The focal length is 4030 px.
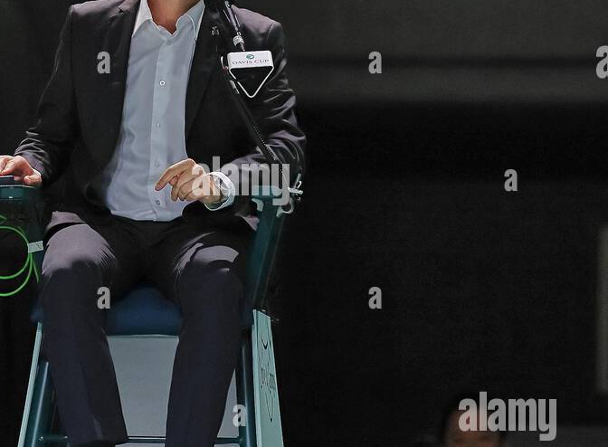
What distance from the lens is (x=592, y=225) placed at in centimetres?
1072

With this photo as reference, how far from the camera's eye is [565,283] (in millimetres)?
10637

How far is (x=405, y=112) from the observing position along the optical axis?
1053cm

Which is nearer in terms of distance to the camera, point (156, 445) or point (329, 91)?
point (156, 445)

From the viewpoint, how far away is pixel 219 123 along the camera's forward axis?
8.07 meters

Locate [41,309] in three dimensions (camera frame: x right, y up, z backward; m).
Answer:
(-0.50, -0.16, -7.68)

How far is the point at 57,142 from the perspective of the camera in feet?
26.8

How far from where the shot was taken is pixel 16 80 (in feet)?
36.5

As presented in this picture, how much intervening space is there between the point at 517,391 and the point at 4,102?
1644 mm

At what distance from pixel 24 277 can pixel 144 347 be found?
2.85 meters

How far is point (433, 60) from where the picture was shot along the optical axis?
34.7 ft

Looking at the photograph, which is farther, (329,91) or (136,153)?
(329,91)

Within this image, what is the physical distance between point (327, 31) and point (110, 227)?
2738 millimetres

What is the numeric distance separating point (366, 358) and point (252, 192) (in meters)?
3.28

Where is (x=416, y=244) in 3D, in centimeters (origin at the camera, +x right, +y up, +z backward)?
(30, -6, -1073)

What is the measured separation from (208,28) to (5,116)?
288 centimetres

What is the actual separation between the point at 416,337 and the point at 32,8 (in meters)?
1.50

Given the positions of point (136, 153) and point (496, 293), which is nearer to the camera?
point (136, 153)

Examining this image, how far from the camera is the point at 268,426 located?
26.1ft

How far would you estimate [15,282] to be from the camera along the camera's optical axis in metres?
11.1

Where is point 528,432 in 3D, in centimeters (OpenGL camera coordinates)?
(58, -54, -1043)
